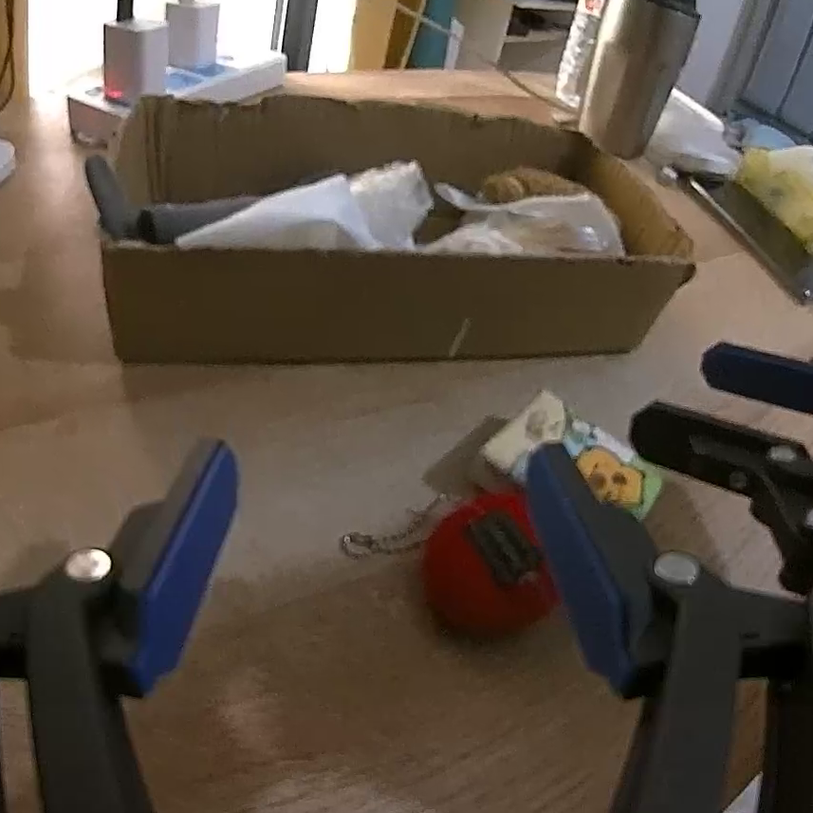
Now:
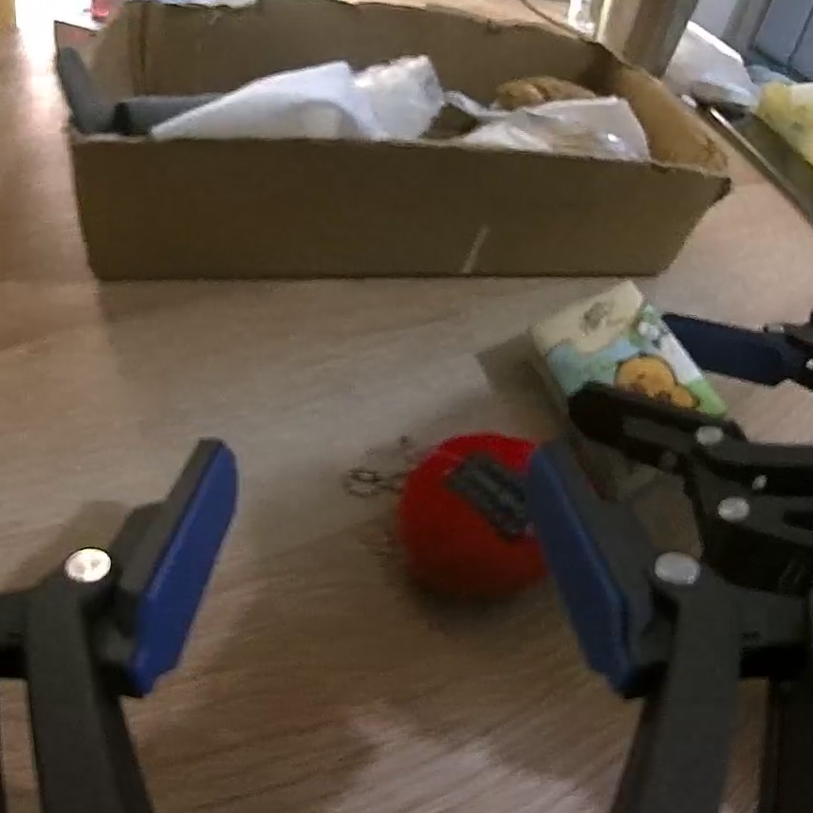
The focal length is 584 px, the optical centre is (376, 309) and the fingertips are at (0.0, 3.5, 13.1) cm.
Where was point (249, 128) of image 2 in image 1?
[261, 241]
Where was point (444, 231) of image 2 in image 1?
[431, 322]
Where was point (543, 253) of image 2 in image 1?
[521, 339]
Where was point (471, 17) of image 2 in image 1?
[459, 112]
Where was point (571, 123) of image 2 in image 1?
[547, 219]
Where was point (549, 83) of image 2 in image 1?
[530, 174]
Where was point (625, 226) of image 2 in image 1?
[596, 312]
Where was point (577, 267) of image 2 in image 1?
[553, 348]
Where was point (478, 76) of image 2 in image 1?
[466, 164]
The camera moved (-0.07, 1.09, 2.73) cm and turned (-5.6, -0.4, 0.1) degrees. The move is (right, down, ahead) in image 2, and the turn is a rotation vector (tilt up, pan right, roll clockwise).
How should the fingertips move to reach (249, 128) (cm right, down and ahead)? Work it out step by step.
Same point in image 1: (261, 241)
Lens distortion: too large to triangulate
Estimated depth ≈ 15.4 cm
Right of the camera ≈ -3.5 cm
Down from the camera ≈ -5.0 cm
Offset = (right, down, depth) - fingertips = (-3.5, -5.0, 15.4) - (0.0, 3.5, 13.1) = (-3.5, -8.5, 2.3) cm
If I closed now, would that point be between the fingertips? no
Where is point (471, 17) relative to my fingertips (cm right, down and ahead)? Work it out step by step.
Same point in image 1: (459, 112)
Lens distortion: too large to triangulate
Estimated depth ≈ 26.8 cm
Right of the camera ≈ 4.9 cm
Down from the camera ≈ -14.9 cm
Offset = (right, down, depth) - fingertips = (4.9, -14.9, 26.8) - (0.0, 3.5, 13.1) = (4.9, -18.4, 13.7) cm
If I closed now, would that point be between the fingertips? no
